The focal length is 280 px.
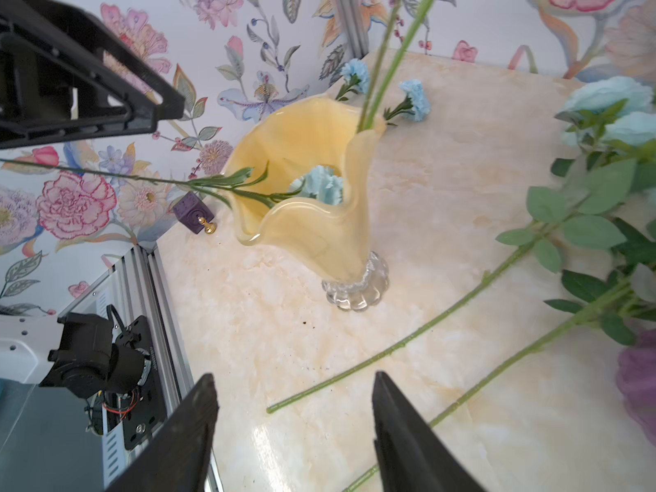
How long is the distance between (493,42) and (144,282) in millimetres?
780

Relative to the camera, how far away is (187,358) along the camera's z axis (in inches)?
16.94

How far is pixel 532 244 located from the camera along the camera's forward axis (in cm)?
33.9

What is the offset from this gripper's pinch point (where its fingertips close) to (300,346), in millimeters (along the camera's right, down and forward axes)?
(-28, 81, 284)

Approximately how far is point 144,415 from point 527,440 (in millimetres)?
481

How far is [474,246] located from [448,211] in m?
0.060

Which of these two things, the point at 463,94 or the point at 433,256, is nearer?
the point at 433,256

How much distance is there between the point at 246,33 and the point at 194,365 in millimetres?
612

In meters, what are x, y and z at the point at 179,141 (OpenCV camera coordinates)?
(-0.338, -0.222, 0.580)

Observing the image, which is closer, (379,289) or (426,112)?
(379,289)

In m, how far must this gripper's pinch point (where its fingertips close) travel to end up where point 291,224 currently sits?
0.123

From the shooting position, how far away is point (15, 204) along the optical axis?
45.5cm

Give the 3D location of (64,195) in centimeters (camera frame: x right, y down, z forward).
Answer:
(-54.1, -9.6, 49.6)

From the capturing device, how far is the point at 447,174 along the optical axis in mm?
438

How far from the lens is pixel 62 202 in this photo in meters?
0.499

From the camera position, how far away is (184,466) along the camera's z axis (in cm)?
7.5

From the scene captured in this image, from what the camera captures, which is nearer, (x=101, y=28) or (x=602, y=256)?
(x=101, y=28)

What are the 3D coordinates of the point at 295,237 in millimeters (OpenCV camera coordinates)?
(-28, -7, 220)

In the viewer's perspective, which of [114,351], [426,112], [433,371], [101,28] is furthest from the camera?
[426,112]

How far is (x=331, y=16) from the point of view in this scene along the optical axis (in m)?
0.639

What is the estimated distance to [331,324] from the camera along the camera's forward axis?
38.2cm

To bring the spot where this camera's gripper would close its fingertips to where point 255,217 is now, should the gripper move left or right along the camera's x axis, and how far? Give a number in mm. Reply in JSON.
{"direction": "left", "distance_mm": 47}

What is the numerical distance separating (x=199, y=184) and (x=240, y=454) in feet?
1.027

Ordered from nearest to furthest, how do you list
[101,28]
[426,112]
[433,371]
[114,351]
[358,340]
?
[101,28], [433,371], [358,340], [114,351], [426,112]

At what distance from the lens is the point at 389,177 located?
473mm

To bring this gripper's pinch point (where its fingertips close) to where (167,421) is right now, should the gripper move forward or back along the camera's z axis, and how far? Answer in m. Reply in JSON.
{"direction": "back", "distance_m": 0.025}

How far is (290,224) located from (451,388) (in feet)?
0.799
